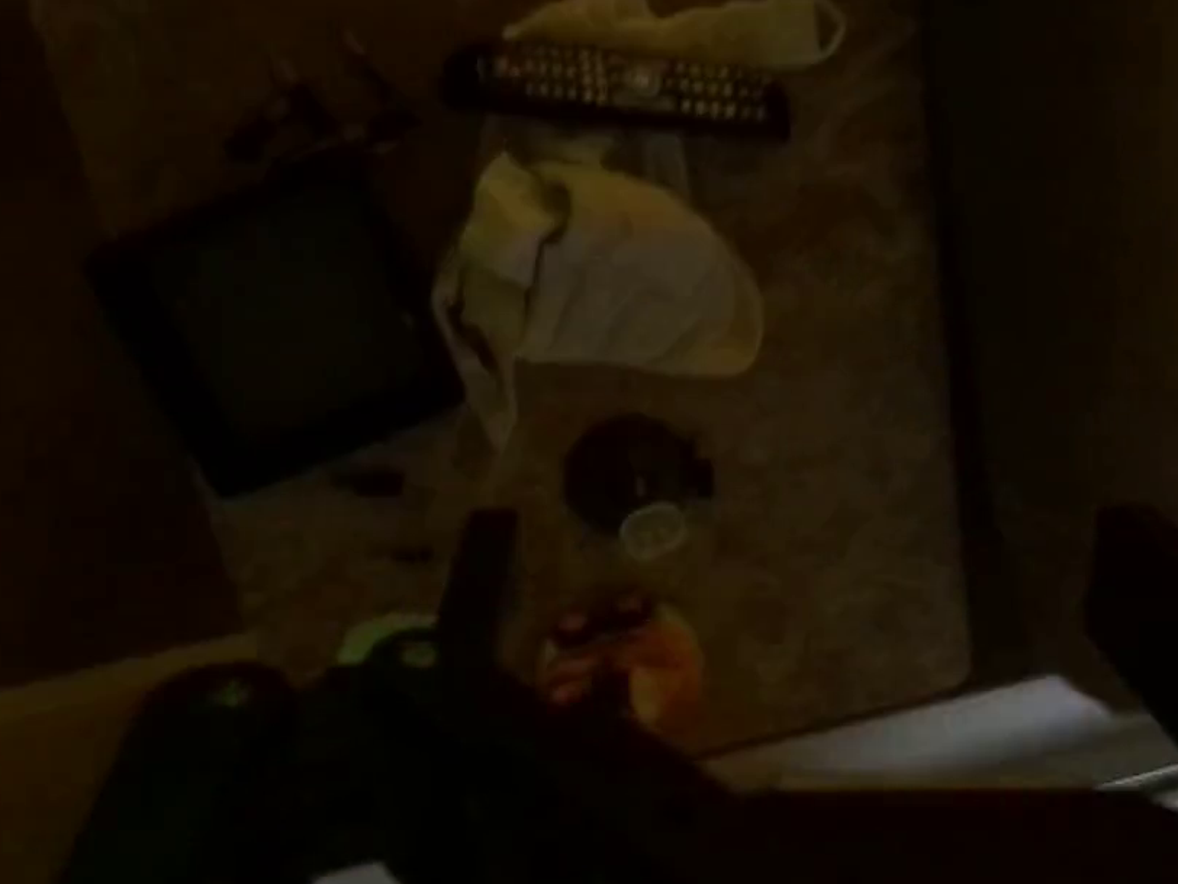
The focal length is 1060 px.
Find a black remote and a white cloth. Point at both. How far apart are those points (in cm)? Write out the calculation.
Black remote: at (618, 89), depth ≈ 61.3 cm
White cloth: at (636, 272), depth ≈ 65.2 cm
Gap in the image plane ≈ 10.1 cm
Depth gap = 65.2 - 61.3 = 3.9 cm
Total distance = sqrt(gap in the image plane^2 + depth gap^2) = sqrt(10.1^2 + 3.9^2) = 10.8 cm
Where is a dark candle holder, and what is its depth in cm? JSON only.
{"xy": [618, 468], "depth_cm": 74.4}
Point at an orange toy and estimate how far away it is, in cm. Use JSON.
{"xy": [647, 661], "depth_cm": 74.6}
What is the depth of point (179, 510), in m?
1.279
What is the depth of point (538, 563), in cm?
77.5
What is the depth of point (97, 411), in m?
1.228
